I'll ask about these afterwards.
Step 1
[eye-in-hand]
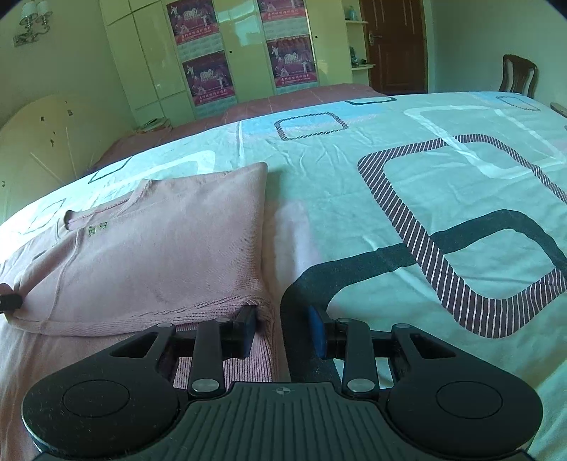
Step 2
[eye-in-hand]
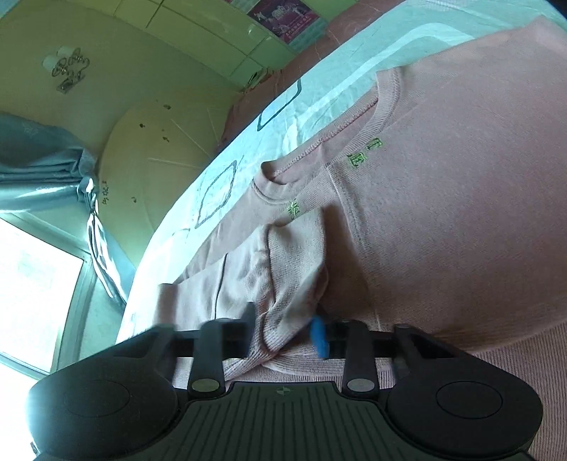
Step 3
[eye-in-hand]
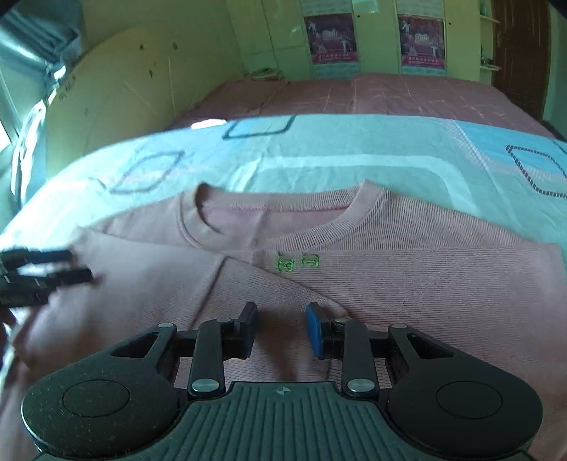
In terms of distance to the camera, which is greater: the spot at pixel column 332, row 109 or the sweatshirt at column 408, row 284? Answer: spot at pixel column 332, row 109
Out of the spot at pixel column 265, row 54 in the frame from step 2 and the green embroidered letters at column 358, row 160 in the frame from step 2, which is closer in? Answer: green embroidered letters at column 358, row 160 in the frame from step 2
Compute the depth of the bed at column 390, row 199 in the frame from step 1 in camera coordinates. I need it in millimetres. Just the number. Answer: 230
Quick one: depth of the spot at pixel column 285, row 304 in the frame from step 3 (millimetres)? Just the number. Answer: 167
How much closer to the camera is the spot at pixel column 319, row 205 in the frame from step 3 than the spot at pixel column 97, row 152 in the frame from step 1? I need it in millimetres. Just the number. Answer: 1187
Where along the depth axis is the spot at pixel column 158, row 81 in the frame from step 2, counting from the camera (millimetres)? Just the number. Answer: 1413
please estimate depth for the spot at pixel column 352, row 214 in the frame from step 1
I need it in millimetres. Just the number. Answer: 224
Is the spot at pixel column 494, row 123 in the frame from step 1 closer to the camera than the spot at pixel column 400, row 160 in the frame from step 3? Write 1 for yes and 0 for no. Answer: 0
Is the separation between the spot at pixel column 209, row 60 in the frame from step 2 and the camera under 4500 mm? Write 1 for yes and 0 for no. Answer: 1
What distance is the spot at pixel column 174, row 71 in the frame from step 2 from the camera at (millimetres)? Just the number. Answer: 1559
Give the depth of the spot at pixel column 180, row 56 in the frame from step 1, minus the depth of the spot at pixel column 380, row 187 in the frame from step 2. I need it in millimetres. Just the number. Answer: 1557
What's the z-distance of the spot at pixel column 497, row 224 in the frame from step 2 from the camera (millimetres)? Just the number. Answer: 97
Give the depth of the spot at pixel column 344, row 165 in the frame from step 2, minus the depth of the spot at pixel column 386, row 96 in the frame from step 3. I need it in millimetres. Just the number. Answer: -793
